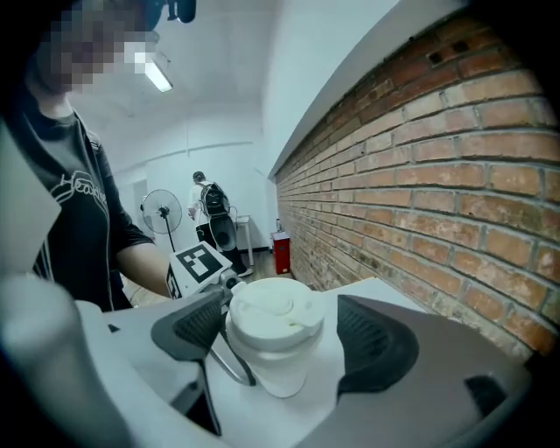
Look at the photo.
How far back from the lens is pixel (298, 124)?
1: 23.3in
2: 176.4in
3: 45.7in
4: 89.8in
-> 1
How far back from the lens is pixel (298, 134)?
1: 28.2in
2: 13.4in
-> 1
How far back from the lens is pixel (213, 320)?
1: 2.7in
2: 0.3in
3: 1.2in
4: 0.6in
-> 1
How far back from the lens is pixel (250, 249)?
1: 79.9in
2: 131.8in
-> 1
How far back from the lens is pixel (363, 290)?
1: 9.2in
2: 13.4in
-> 2
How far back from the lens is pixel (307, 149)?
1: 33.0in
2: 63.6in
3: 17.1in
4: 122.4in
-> 1
